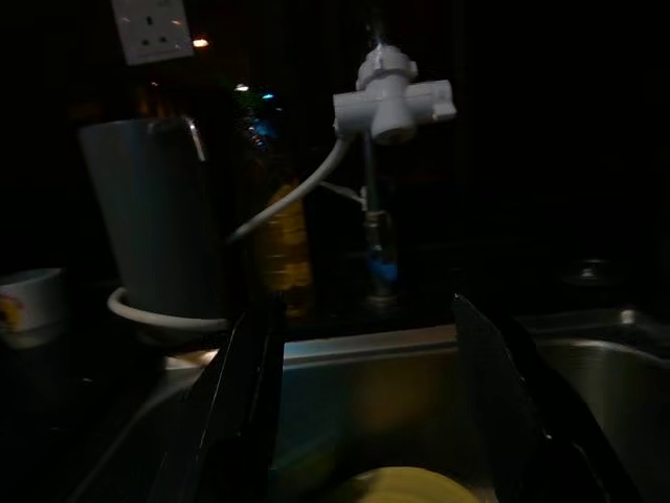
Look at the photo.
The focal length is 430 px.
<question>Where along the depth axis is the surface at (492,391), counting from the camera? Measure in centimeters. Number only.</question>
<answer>8.4</answer>
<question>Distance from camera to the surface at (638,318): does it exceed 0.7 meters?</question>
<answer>no</answer>
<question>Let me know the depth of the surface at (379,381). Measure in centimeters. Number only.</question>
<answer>45.7</answer>
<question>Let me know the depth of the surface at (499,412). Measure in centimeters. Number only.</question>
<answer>8.0</answer>
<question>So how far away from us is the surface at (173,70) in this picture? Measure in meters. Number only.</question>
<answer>0.509</answer>
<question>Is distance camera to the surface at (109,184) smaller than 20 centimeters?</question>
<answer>no</answer>
